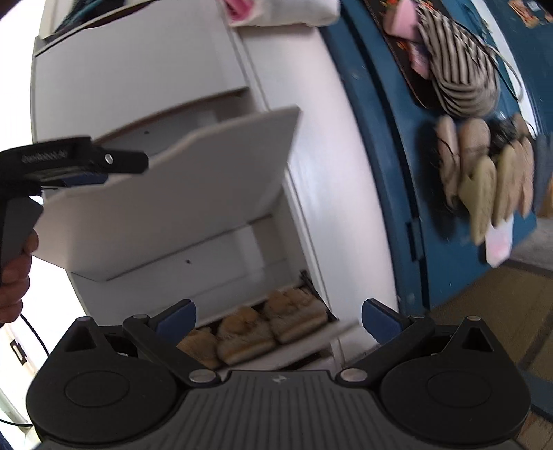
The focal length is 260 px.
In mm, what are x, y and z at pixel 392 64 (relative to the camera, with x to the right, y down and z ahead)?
(293, -465, 514)

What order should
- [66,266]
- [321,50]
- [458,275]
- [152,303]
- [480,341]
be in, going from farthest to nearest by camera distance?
[458,275], [152,303], [321,50], [66,266], [480,341]

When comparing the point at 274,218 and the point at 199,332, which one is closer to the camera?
the point at 199,332

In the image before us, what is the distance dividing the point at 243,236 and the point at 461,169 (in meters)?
0.586

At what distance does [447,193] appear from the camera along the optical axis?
568 millimetres

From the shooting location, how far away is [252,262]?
25.98 inches

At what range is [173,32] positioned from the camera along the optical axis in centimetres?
35.9

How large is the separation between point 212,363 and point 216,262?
0.900 ft

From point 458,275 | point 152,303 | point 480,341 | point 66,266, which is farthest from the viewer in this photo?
point 458,275

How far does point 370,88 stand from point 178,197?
1.639 feet

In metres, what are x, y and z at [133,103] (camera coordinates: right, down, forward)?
(-0.269, -0.254, 0.368)

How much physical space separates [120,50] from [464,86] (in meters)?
0.744

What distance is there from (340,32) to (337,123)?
0.250m

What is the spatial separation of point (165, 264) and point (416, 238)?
2.154 feet

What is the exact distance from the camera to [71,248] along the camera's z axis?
0.321 meters

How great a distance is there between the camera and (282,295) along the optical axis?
0.515 meters

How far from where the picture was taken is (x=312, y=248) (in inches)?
22.26

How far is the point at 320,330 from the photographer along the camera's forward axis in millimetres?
427

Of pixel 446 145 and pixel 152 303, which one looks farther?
pixel 152 303

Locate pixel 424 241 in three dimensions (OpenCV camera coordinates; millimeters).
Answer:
(403, -4, 644)

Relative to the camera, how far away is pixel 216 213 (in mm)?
478

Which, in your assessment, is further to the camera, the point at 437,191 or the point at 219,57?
the point at 437,191

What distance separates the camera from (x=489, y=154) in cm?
51.1
